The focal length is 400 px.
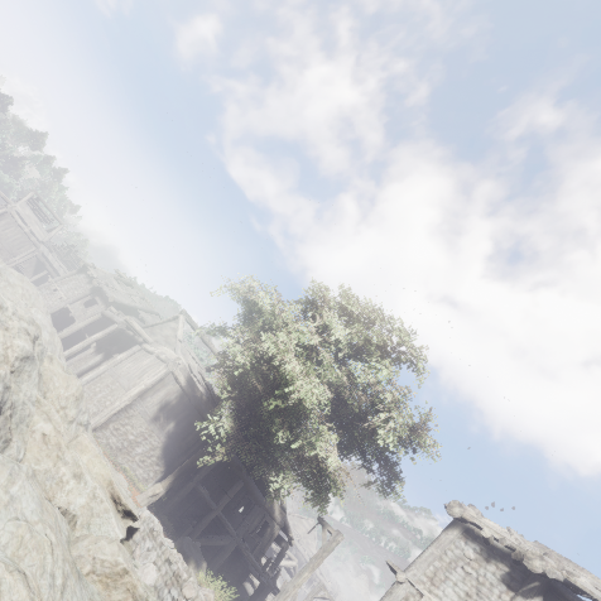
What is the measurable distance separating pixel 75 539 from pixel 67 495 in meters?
1.45

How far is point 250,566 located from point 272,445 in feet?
44.2

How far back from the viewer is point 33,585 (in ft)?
15.9

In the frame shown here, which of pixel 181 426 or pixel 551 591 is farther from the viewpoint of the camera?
pixel 181 426

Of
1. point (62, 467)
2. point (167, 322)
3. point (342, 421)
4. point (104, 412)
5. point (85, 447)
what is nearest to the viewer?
point (62, 467)

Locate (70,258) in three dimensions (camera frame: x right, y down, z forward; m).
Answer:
(-30.26, -5.66, 50.82)

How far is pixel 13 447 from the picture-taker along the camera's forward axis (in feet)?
26.8

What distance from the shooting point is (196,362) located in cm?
2521

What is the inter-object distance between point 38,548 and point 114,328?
2082cm

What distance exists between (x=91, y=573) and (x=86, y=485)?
2.03 m

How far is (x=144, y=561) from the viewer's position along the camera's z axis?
1030cm

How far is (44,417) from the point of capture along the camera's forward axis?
30.6 ft

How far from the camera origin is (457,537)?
48.2ft

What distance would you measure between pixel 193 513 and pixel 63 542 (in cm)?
1981

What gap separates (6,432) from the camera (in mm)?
7972

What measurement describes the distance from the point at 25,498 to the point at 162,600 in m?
4.98

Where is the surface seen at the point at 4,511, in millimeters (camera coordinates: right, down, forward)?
(-3973, 2800, 5452)

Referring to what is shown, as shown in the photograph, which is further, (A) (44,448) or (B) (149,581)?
(B) (149,581)

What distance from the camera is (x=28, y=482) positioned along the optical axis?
6.31m

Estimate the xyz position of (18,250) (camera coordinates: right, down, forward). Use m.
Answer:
(-30.90, -5.53, 41.99)

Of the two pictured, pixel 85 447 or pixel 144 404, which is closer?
pixel 85 447

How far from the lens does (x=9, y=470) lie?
6123 millimetres

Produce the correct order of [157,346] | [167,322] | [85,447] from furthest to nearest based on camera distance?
[167,322]
[157,346]
[85,447]
